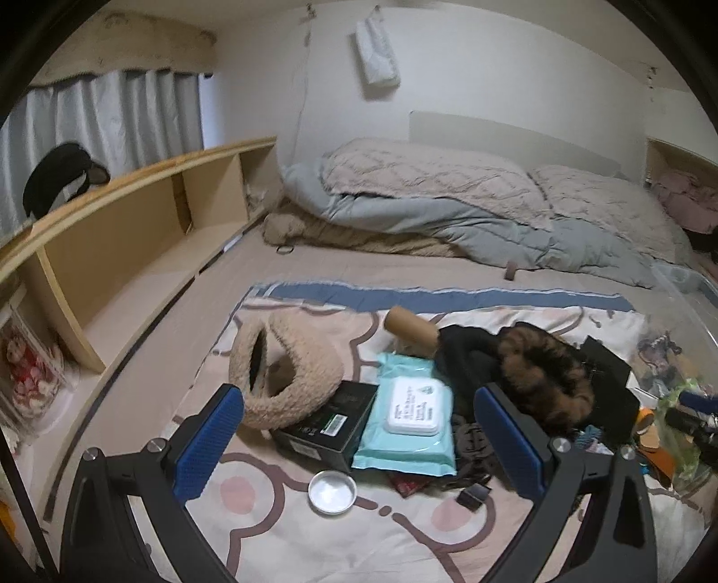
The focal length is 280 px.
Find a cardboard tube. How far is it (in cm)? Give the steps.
Location: (413, 332)
Endpoints: (406, 342), (419, 317)
Size in the image = sqrt((419 - 406)**2 + (342 - 317)**2) = 28 px
True size ~ 3.9 cm
Depth = focal length * true size / size in the image = 280 * 3.9 / 28 = 39.0 cm
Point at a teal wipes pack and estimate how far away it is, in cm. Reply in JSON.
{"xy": [411, 422], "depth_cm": 26.9}
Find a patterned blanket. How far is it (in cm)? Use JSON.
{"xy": [278, 529], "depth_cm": 20.8}
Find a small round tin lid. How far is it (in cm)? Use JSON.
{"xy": [332, 492], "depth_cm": 25.1}
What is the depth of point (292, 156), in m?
1.056
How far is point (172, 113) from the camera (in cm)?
66.5
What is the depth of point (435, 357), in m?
0.327
